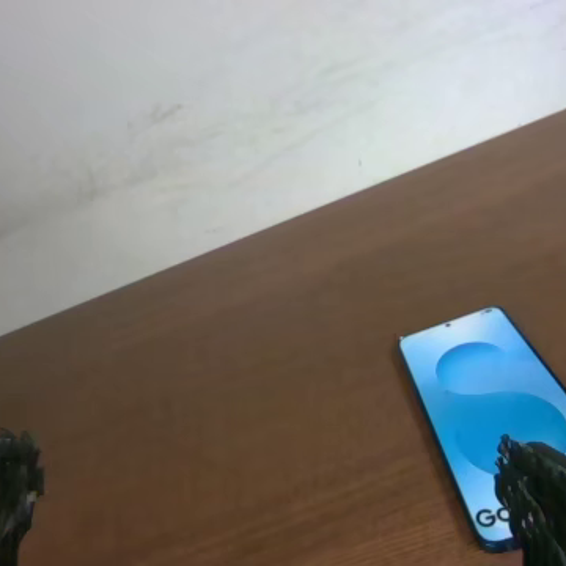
(1) Should you shift left or right to be lined up with the phone at (492, 393)? Answer in a sentence.
Solution: The answer is right.
(2) Please report the distance between the lens and the phone at (492, 393). Give it in mm. A rough figure will do. Answer in a sentence.
Solution: Its depth is about 295mm.
